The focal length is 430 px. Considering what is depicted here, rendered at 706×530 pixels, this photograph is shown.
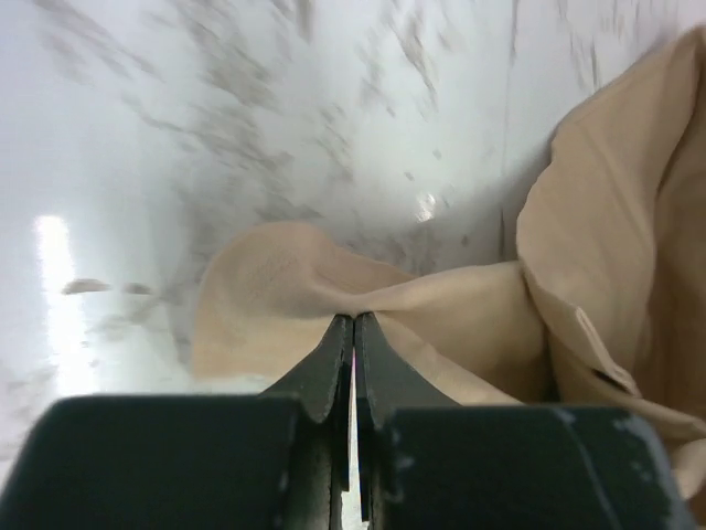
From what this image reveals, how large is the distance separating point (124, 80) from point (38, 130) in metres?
0.040

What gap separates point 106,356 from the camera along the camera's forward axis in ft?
0.658

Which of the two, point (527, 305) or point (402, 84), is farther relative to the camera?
point (527, 305)

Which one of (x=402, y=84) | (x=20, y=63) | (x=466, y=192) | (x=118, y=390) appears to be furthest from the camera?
(x=466, y=192)

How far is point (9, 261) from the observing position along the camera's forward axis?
0.178 meters

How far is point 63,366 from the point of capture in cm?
19.4

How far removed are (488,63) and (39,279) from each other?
0.263m

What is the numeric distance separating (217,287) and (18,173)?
0.092 m

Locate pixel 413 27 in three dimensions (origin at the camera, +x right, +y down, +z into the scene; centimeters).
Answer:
(2.9, -13.1, 23.5)

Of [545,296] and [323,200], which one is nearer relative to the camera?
[323,200]

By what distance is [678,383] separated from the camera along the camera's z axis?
0.305 metres

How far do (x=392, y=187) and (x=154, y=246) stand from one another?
0.129 metres

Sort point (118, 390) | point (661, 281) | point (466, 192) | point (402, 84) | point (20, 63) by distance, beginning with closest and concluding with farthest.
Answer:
point (20, 63)
point (118, 390)
point (402, 84)
point (466, 192)
point (661, 281)

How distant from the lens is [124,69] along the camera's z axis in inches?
7.18

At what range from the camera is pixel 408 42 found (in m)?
0.236

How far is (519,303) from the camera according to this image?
27.6cm

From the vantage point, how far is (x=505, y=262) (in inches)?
11.71

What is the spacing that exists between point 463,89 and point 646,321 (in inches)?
9.10

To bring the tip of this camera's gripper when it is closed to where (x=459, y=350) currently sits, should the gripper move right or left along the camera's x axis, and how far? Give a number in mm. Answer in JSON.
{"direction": "right", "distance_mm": 62}

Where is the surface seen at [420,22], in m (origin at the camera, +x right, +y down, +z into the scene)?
(0.034, -0.134, 0.237)

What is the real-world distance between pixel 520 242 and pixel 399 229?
8.0cm

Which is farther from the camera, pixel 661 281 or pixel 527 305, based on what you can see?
pixel 661 281

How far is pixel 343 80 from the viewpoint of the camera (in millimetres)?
224

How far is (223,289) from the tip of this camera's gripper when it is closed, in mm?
86

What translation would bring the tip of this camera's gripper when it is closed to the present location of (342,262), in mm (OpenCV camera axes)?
(-7, -21, 85)

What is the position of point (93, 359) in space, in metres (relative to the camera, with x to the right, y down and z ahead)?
(-0.123, 0.043, 0.198)

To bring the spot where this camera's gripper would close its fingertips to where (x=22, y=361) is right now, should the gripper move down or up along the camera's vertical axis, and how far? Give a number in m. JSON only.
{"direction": "down", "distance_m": 0.023}
